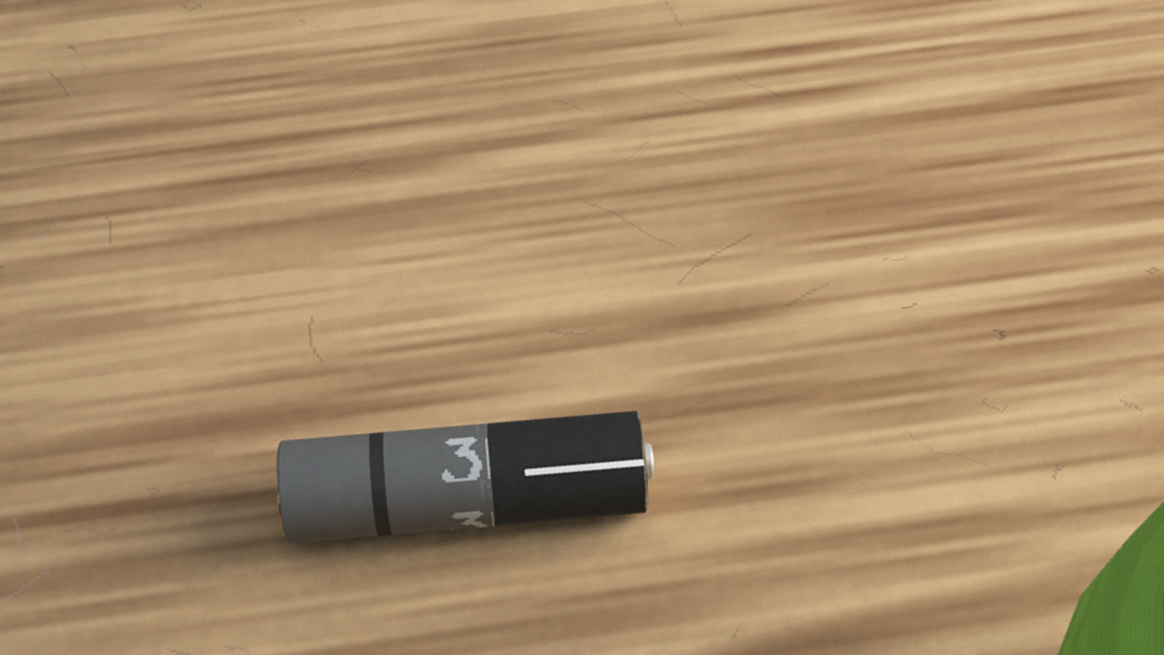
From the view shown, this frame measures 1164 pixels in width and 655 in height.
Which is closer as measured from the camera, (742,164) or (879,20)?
(742,164)

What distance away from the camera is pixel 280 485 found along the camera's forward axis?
10.70 inches

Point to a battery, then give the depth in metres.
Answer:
[462, 476], 0.273 metres

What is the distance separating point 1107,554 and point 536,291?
9.3 cm

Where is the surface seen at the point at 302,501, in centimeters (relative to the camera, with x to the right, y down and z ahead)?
(-3.8, 2.3, 27.2)

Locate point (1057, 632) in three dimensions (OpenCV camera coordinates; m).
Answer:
(0.064, 0.041, 0.270)

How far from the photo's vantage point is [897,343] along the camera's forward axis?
303 millimetres

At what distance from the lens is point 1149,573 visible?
208 millimetres

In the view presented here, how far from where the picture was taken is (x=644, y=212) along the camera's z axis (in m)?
0.321

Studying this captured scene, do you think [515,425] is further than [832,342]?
No

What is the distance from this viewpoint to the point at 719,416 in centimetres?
29.5

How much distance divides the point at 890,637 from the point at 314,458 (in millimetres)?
81

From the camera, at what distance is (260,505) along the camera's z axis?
286 millimetres

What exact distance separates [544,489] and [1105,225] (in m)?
0.105

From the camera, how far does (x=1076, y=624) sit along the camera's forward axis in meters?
0.220

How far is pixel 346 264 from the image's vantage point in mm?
315

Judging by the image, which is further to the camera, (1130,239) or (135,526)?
(1130,239)

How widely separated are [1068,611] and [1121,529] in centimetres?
1.6
